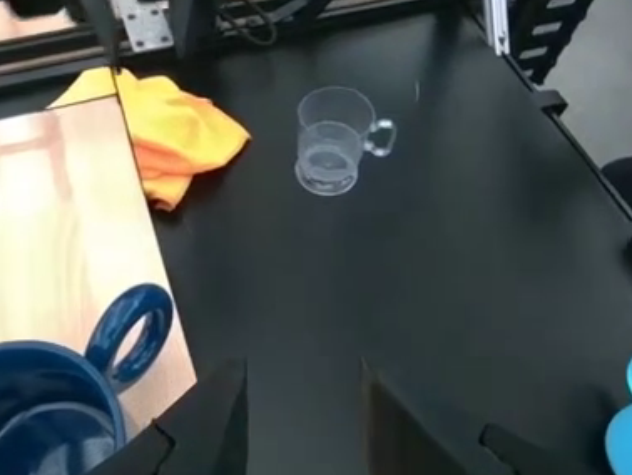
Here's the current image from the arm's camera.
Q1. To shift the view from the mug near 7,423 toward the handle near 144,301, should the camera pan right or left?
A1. right

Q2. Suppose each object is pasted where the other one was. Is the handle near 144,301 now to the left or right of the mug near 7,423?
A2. left

